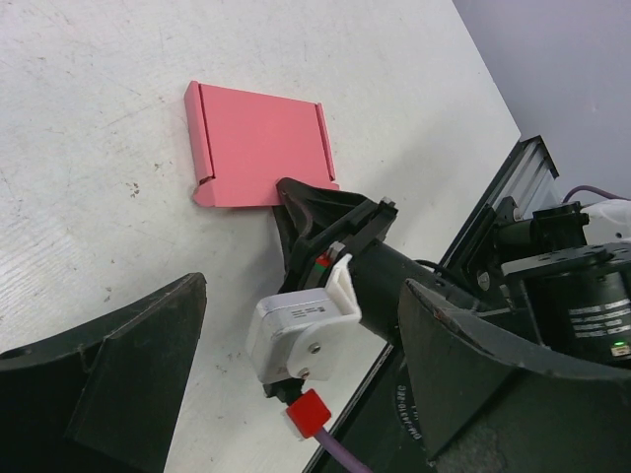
[request] Which of the spot at (422, 47) and the spot at (336, 203) is at the front, depth-wise?
[reply] The spot at (336, 203) is closer to the camera.
[request] the depth at the spot at (105, 142)?
[reply] Roughly 11.1 inches.
[request] If you stretched a string from the spot at (553, 124) straight to the spot at (166, 165), how long would it be?
[reply] The distance is about 28.3 inches.
[request] how far apart the spot at (336, 203) and the spot at (281, 316)
[reply] About 5.4 inches apart.
[request] Measure the straight-line distance from the spot at (541, 409) to the spot at (422, 47).
[reply] My estimate is 23.8 inches.
[request] how far away is the spot at (541, 409) from the camera in this shot
[reply] Its depth is about 2.2 inches.
[request] Depth of the spot at (553, 124) from the viewer?
[reply] That's 28.3 inches.
